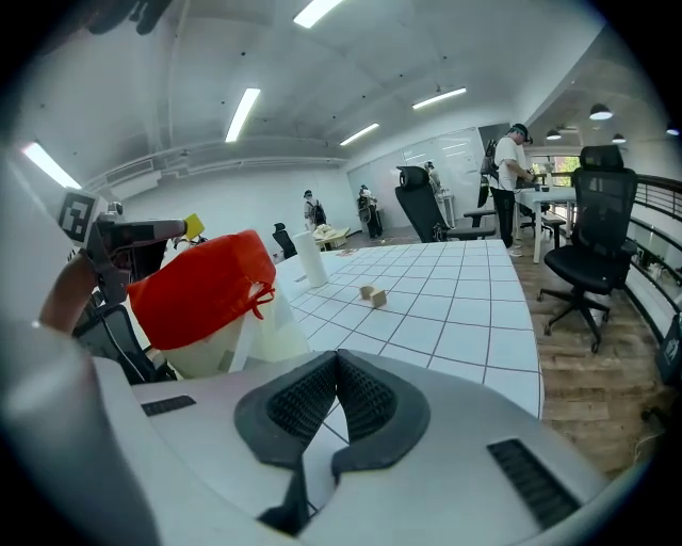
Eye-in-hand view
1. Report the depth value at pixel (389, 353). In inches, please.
~8.0 inches.
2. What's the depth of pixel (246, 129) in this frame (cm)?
~283.4 centimetres.
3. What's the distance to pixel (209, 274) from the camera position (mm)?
~110 millimetres.
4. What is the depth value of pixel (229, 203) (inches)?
~122.3 inches.
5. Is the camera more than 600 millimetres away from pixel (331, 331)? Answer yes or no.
No.
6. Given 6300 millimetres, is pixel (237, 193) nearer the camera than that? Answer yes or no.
Yes.
